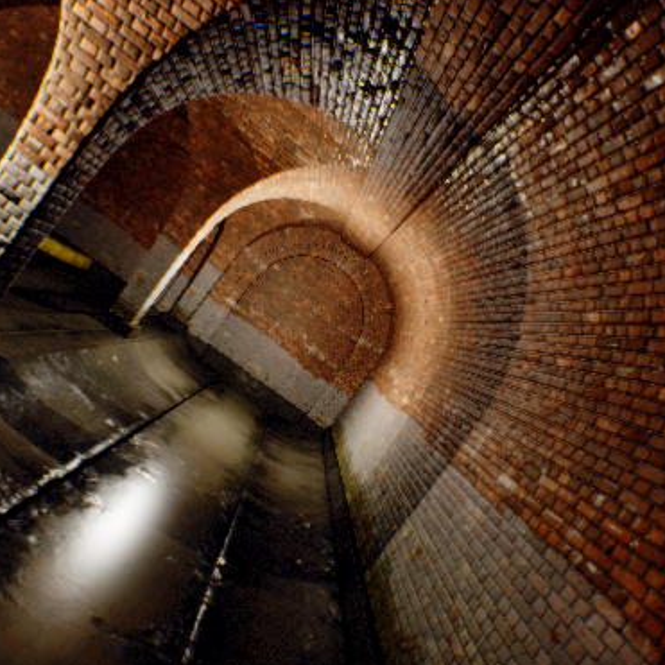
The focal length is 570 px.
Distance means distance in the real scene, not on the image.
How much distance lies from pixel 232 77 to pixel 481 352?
13.2ft

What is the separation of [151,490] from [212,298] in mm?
8838

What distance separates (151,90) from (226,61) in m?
0.71

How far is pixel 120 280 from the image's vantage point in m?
15.3

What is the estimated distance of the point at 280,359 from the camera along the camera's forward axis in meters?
15.3

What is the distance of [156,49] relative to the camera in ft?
15.9

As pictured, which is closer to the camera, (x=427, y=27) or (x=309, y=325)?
(x=427, y=27)

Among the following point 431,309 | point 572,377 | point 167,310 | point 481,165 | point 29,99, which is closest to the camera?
point 572,377

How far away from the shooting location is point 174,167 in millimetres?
15445

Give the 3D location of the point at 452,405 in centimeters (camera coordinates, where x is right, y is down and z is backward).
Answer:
(151, 96, -717)

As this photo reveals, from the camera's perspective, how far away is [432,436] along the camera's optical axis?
7.16m

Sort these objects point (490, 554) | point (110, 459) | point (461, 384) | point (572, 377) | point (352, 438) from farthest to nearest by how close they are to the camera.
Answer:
point (352, 438) → point (461, 384) → point (110, 459) → point (572, 377) → point (490, 554)

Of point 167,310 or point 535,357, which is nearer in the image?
point 535,357

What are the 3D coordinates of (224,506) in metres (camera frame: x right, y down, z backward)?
(-1.42, 2.32, -7.38)

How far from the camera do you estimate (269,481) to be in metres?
9.17

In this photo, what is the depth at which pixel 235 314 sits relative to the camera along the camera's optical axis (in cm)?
1527

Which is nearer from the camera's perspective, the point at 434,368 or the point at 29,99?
the point at 434,368

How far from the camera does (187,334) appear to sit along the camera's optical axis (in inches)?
578

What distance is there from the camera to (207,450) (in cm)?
900

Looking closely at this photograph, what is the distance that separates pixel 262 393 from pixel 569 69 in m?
12.4

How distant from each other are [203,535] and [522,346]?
13.1ft

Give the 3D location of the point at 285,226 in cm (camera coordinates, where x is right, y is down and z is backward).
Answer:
(-116, -253, -1452)

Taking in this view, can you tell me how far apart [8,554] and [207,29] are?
13.8 ft
